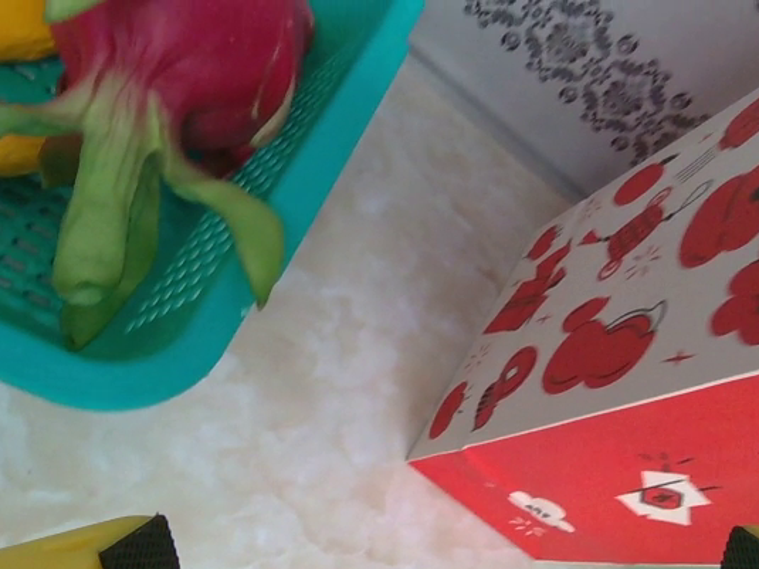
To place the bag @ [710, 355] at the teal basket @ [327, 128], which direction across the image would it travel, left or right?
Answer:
Left
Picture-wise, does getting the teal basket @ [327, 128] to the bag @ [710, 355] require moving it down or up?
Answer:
Down
